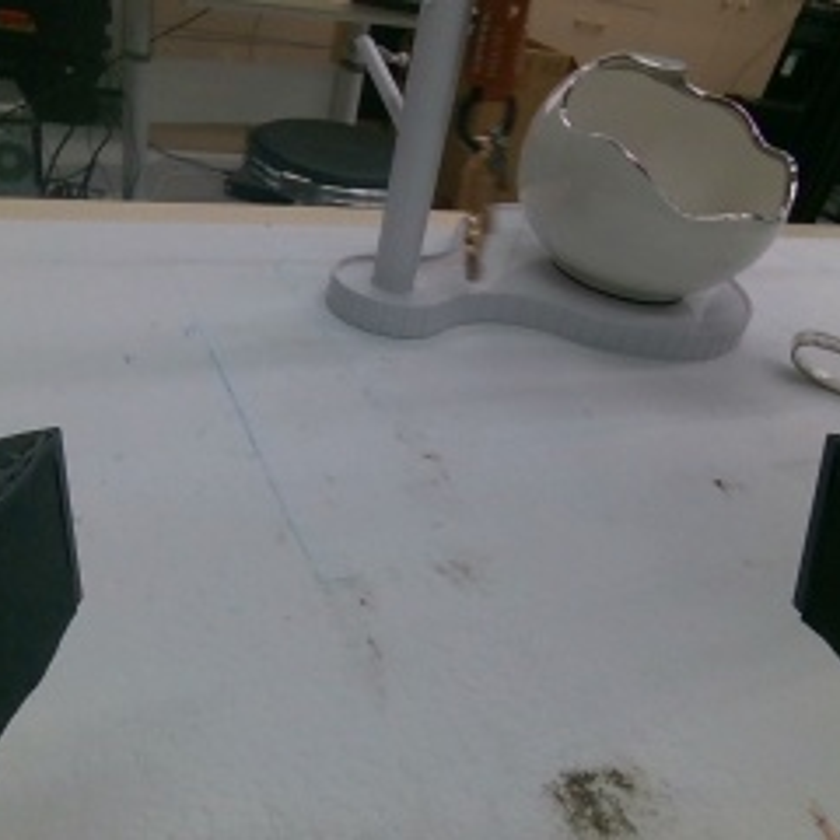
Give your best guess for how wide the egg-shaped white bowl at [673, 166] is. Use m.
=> 0.124 m
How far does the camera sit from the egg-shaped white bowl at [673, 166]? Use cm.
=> 42.1 cm
